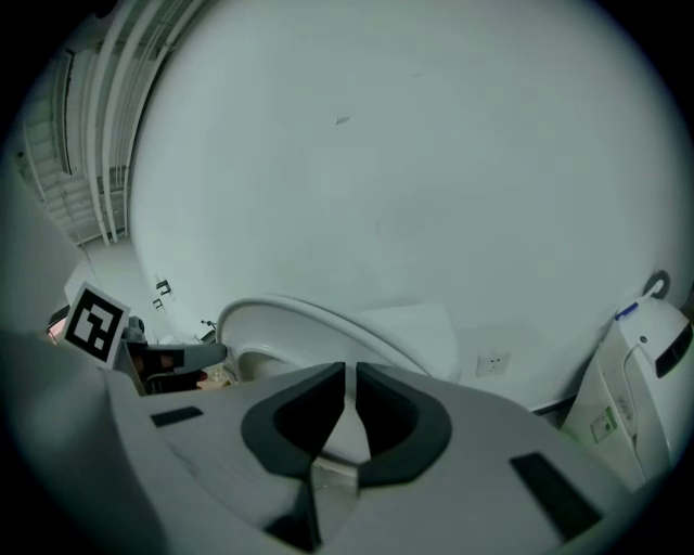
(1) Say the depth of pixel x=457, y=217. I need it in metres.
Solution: 0.235 m
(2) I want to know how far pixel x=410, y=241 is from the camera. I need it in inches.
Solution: 10.9 in
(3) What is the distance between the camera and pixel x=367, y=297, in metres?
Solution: 0.346 m
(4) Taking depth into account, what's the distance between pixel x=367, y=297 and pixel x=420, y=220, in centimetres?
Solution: 18.4 cm
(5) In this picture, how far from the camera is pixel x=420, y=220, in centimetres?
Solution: 25.8 cm
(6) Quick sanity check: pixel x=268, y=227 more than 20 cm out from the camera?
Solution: yes
